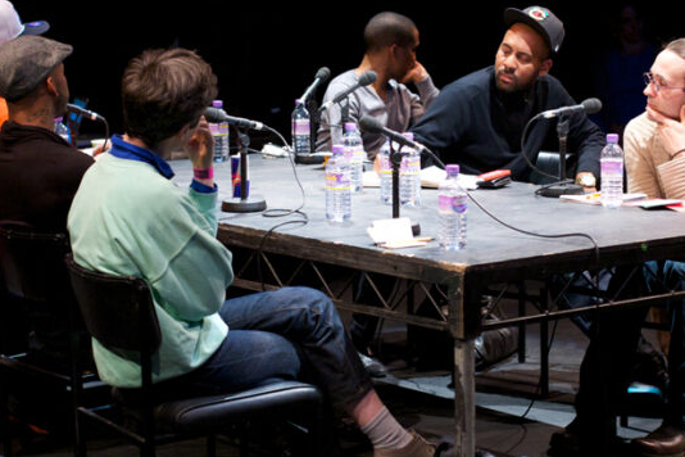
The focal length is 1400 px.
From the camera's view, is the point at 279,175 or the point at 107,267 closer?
the point at 107,267

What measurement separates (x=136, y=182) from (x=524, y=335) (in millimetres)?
2764

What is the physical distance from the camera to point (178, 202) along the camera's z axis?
3.15m

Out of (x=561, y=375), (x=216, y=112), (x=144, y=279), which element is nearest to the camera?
(x=144, y=279)

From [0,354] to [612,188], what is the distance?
1.86 metres

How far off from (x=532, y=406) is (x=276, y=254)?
140 centimetres

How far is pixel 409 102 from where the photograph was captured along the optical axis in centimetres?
600

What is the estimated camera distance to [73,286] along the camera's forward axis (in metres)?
3.26

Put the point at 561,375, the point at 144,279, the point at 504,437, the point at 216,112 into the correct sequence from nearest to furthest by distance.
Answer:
the point at 144,279 < the point at 216,112 < the point at 504,437 < the point at 561,375

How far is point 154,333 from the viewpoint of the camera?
307cm

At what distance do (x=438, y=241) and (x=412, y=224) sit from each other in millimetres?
234

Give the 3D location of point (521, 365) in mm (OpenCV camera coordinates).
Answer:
(718, 548, 5599)

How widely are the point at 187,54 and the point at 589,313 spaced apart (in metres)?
1.21

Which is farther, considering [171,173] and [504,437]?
[504,437]

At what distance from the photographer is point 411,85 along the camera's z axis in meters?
6.52

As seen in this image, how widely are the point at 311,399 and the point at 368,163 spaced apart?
2.01 meters

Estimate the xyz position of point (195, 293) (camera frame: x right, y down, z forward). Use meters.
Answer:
(-0.34, 0.15, 3.21)

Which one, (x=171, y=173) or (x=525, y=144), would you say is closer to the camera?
(x=171, y=173)

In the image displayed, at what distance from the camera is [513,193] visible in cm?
451

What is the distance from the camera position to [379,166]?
4469 mm

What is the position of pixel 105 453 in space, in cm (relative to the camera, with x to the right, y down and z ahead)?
(-75, 72, 444)

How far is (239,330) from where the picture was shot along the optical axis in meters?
3.44

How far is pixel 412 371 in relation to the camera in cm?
551
